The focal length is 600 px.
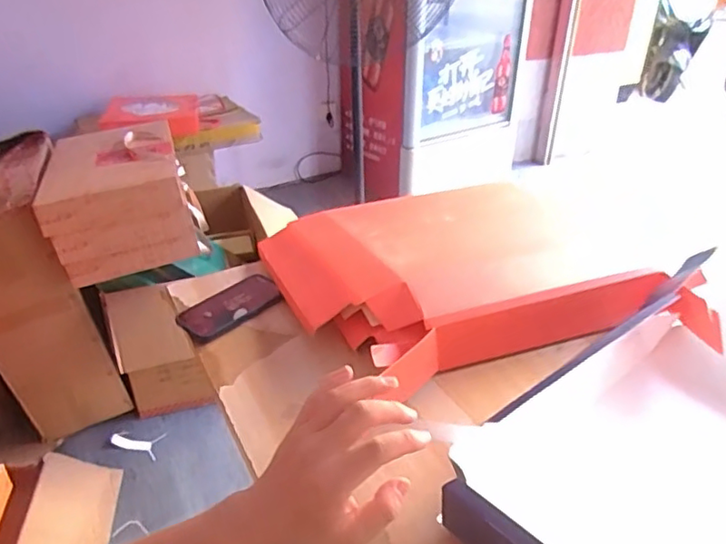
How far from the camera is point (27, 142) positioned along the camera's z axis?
65.20 inches

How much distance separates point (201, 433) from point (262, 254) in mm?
961

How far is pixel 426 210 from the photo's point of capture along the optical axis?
1076mm

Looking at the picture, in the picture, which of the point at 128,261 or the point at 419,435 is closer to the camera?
the point at 419,435

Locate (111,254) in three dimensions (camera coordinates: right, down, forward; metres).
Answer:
(-0.625, -0.044, 1.438)

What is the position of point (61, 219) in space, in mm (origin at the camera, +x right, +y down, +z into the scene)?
(-691, -120, 1318)

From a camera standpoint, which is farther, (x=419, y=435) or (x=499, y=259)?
(x=499, y=259)

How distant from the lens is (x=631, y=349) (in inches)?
30.67

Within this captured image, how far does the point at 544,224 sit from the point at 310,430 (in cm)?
58.5

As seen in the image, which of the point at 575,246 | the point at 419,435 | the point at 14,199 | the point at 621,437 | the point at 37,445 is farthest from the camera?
the point at 37,445

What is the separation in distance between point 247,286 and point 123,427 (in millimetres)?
1104

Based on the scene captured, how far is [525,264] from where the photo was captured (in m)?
0.83

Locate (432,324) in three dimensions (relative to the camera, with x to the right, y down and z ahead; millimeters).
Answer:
(86, 65, 751)

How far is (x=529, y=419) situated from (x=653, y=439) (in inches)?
5.80

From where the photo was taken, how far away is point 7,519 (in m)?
1.30

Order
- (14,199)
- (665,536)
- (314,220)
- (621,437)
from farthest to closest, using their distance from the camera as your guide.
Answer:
(14,199), (314,220), (621,437), (665,536)

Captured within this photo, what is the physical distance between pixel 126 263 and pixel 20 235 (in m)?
0.25

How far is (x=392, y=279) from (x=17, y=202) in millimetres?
1078

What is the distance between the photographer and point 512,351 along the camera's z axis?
804 mm

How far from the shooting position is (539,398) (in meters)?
0.69

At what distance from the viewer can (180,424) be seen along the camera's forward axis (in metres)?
1.79

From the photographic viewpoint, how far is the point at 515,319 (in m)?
0.80
